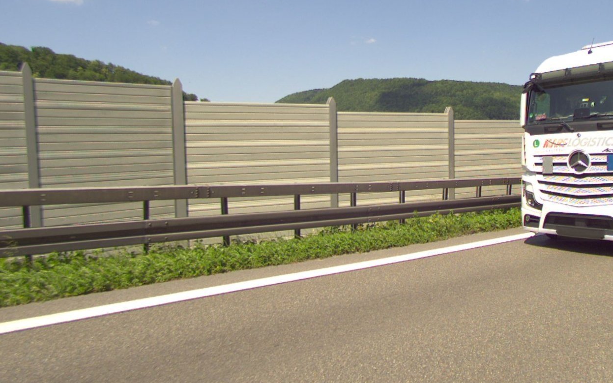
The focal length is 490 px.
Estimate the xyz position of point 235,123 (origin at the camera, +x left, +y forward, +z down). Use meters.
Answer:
(1.76, 12.50, -1.65)

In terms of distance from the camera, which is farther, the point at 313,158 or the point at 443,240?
the point at 313,158

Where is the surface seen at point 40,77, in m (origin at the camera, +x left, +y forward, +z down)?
(5.32, 10.41, -2.22)

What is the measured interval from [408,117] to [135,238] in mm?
9494

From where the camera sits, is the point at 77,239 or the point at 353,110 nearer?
the point at 77,239

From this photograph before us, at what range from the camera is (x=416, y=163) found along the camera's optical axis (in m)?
14.4

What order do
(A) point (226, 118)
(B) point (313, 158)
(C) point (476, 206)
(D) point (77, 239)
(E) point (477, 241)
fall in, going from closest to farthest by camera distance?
(D) point (77, 239), (E) point (477, 241), (C) point (476, 206), (A) point (226, 118), (B) point (313, 158)

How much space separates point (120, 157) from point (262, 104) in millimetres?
3551

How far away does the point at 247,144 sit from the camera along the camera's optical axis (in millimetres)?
12642

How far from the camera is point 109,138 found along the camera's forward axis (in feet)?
37.0

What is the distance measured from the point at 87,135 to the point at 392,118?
7.82m

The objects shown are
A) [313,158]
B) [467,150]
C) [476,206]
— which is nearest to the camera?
[476,206]

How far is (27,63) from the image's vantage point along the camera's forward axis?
10.3 m

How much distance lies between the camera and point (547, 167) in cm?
846

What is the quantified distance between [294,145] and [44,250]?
7598 millimetres

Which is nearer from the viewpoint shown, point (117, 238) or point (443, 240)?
point (117, 238)

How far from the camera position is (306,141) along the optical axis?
13174 millimetres

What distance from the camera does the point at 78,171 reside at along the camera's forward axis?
1100 cm

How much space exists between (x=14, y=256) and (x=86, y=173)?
16.7ft

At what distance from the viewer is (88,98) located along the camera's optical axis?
11.0 metres

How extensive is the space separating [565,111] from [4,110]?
11.2 m

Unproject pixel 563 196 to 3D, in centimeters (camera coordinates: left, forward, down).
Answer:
(-453, 817, 10)

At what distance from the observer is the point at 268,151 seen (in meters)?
12.9
